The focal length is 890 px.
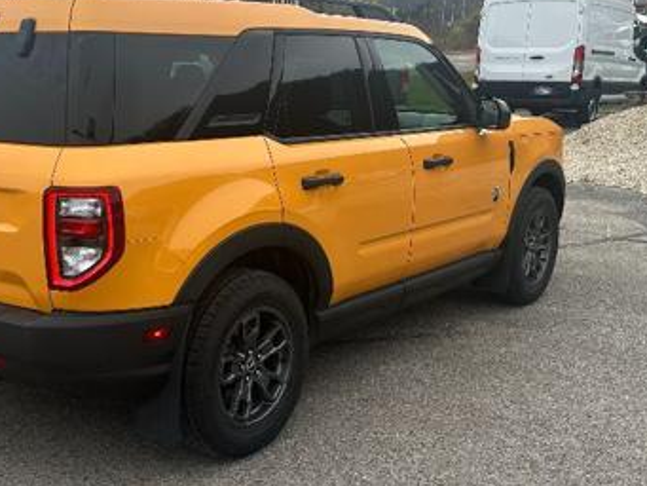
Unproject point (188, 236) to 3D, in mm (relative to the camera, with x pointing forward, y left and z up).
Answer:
(3200, 490, 24)

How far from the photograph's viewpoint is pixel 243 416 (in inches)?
142

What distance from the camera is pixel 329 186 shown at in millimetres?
3852

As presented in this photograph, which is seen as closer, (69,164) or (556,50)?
(69,164)

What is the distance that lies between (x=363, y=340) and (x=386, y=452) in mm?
1463

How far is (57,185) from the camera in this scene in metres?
2.89

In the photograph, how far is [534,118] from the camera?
589cm

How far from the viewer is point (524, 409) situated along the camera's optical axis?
425cm

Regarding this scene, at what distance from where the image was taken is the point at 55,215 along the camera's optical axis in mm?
2906

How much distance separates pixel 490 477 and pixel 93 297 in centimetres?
171

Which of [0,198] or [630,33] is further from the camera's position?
[630,33]

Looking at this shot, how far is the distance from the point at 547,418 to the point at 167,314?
1.92 m

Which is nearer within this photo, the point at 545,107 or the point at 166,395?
the point at 166,395

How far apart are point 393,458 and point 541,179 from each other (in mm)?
2825

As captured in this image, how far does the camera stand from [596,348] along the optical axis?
5129 mm

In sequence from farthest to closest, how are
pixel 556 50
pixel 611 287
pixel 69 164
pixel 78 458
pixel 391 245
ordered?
1. pixel 556 50
2. pixel 611 287
3. pixel 391 245
4. pixel 78 458
5. pixel 69 164

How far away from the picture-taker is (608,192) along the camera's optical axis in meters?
10.3

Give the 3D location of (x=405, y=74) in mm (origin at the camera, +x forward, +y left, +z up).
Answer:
(4616, -405, 848)

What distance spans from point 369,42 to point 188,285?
67.7 inches

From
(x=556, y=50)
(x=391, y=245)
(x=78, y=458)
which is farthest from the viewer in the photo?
(x=556, y=50)

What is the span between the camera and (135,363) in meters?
3.12

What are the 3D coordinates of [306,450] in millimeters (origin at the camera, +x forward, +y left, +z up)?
(3723, 73, -874)

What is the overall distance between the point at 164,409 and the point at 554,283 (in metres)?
3.84
